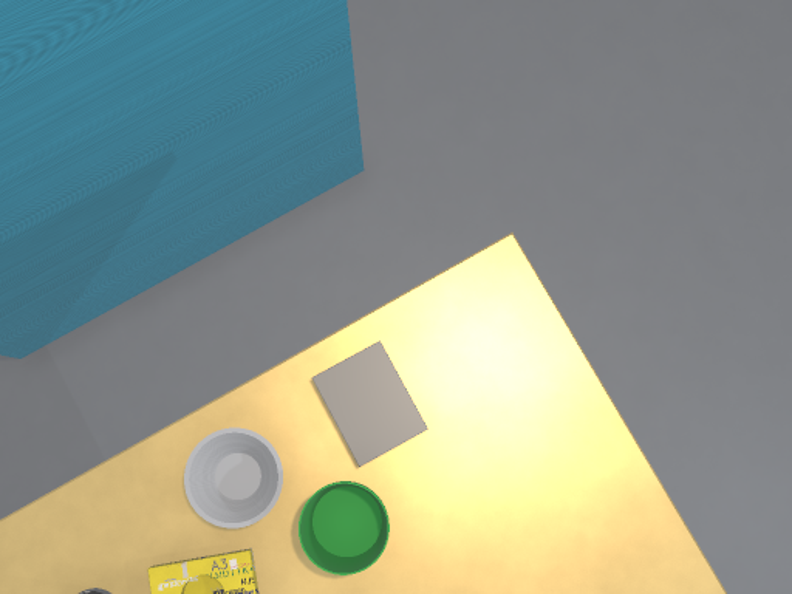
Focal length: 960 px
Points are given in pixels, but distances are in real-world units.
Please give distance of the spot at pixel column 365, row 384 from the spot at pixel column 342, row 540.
5.6 inches
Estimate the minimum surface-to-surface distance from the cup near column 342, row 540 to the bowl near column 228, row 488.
1.0 inches
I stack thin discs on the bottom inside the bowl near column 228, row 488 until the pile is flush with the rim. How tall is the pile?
1.0 inches
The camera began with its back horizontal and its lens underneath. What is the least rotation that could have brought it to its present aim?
8°
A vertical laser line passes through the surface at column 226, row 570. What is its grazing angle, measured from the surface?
90°
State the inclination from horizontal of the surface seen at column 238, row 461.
2°
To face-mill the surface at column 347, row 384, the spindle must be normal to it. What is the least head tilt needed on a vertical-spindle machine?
0°
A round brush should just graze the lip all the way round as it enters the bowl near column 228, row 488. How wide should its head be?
3.1 inches
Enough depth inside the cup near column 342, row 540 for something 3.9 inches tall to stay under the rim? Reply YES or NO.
NO
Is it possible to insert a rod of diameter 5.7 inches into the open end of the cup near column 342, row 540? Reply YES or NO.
NO
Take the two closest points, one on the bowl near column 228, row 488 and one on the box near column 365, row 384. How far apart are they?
2.3 inches
